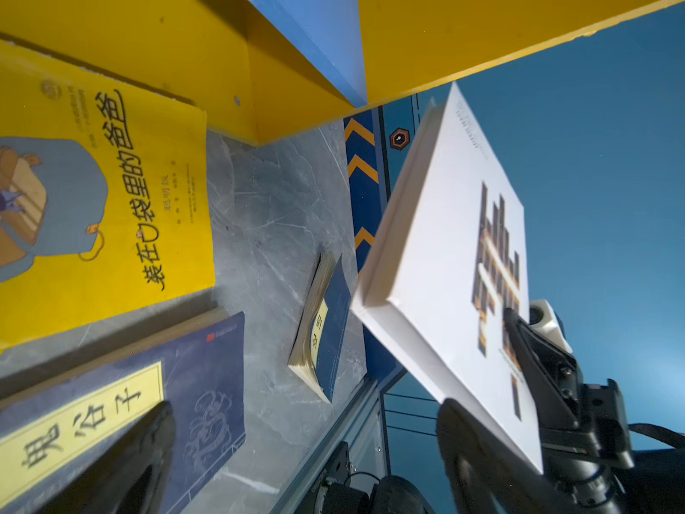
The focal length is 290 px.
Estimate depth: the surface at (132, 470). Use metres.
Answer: 0.064m
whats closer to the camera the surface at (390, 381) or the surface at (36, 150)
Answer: The surface at (36, 150)
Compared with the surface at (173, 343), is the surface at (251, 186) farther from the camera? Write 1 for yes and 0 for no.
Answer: 1
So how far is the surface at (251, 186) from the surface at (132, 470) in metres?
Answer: 0.300m
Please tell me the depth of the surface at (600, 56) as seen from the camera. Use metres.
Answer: 0.552m
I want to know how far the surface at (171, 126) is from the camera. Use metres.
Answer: 0.206m
